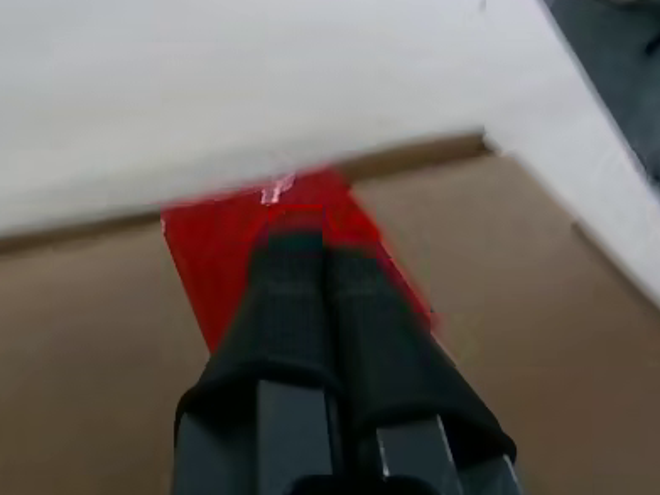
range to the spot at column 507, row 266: 14.3 centimeters.
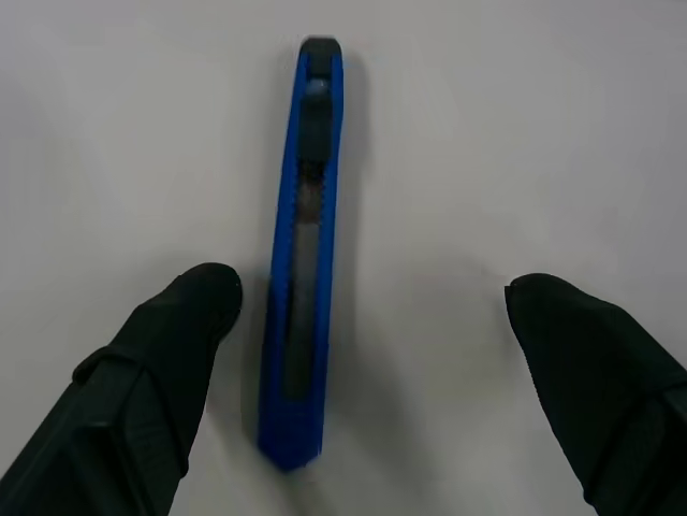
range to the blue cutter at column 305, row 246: 10.8 centimeters.
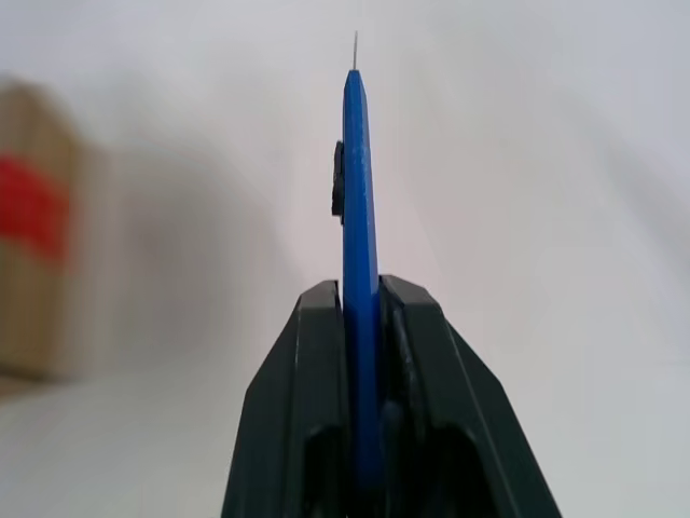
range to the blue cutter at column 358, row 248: 8.8 centimeters.
